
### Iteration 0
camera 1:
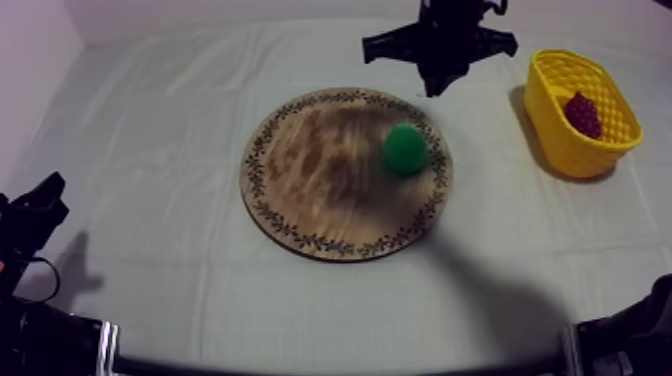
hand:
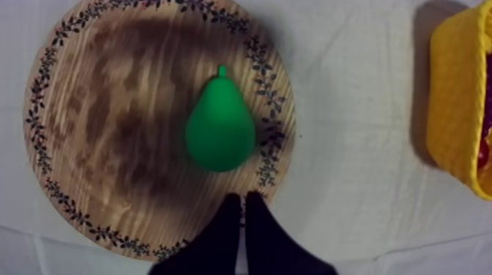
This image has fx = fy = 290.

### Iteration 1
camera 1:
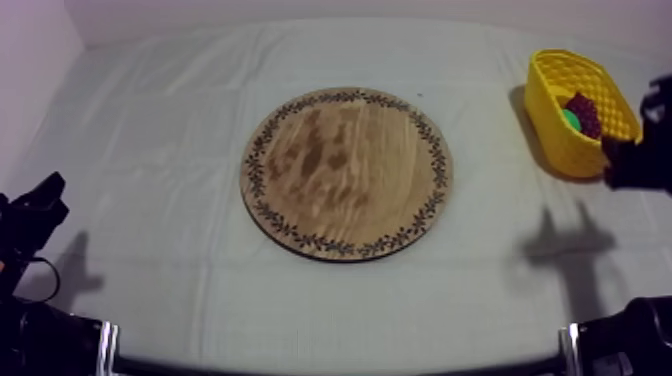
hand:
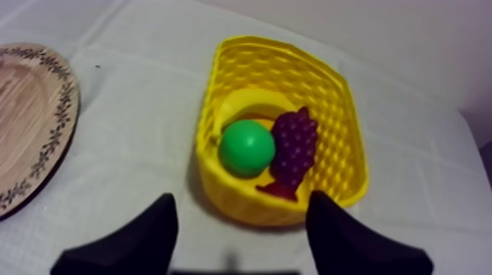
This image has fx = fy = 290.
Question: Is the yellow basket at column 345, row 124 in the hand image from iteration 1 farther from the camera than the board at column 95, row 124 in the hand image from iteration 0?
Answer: yes

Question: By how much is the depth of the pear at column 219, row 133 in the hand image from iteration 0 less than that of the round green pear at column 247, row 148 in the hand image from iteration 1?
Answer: 6.4 cm

